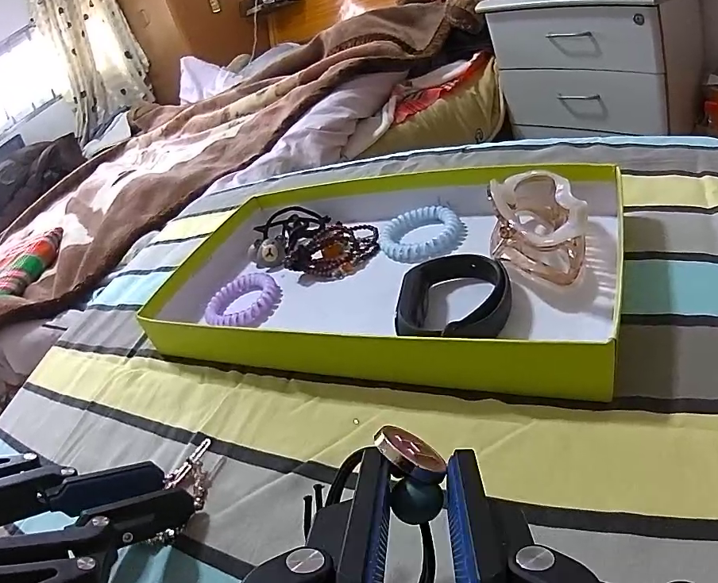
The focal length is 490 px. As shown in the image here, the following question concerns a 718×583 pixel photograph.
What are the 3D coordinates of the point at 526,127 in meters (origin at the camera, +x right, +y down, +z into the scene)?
(0.378, -0.392, 1.049)

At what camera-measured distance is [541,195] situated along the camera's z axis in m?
0.25

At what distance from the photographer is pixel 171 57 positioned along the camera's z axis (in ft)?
7.05

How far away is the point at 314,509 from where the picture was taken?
7.03 inches

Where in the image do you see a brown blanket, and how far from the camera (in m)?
(140, 193), 0.853 m

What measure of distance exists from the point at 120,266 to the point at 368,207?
0.50 metres

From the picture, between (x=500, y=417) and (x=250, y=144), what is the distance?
2.918 feet

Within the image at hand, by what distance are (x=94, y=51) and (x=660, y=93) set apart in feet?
9.13

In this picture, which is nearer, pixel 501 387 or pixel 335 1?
pixel 501 387

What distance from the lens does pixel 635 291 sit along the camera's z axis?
212 mm

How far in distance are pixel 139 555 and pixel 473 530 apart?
0.18 m

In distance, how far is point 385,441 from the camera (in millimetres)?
118

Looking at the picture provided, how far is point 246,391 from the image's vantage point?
0.25 m

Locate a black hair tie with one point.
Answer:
(418, 498)

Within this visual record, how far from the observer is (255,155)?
0.84m

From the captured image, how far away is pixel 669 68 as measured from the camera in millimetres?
746

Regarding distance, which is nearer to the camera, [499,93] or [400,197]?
[400,197]

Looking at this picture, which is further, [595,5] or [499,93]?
[499,93]

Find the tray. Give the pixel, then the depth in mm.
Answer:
(378,367), 212 mm

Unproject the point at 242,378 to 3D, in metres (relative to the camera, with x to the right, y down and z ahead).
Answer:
(-0.065, 0.047, 0.262)
